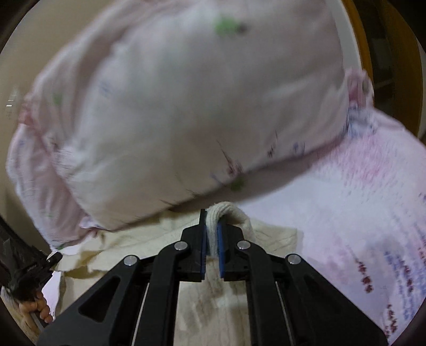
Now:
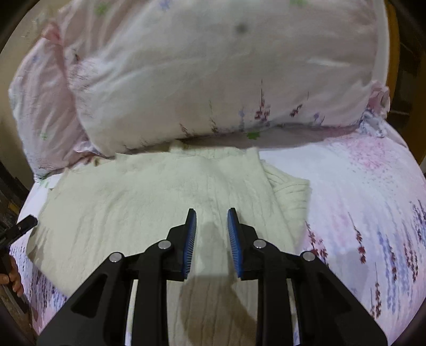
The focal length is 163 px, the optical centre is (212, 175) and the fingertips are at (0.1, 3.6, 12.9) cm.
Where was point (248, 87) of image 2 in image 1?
[208, 151]
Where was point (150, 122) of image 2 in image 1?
[134, 202]
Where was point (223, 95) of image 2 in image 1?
[187, 166]
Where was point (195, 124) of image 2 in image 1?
[174, 196]
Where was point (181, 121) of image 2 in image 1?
[160, 197]
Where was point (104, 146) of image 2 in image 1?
[104, 222]
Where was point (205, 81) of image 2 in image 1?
[164, 159]
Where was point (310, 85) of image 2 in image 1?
[275, 121]
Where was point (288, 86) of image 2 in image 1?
[252, 135]
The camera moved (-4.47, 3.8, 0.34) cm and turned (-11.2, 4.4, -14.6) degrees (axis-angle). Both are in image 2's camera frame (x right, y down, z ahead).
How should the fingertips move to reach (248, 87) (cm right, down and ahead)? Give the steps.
In image 1: (208, 151)
Lens distortion: too large to triangulate
Estimated depth ≈ 15.2 cm
Right of the camera ≈ 3.8 cm
Down from the camera ≈ -9.3 cm
Offset = (right, down, depth) - fingertips = (3.8, -9.3, 15.2) - (0.1, 3.6, 12.9) = (3.7, -12.9, 2.3) cm
Would closing now pinch that exact spot? no
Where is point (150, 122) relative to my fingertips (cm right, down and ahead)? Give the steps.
In image 1: (134, 202)
Lens distortion: too large to triangulate
Estimated depth ≈ 19.9 cm
Right of the camera ≈ -8.3 cm
Down from the camera ≈ -7.1 cm
Offset = (right, down, depth) - fingertips = (-8.3, -7.1, 19.9) - (0.1, 3.6, 12.9) = (-8.4, -10.7, 7.0) cm
Would closing now pinch that exact spot? no
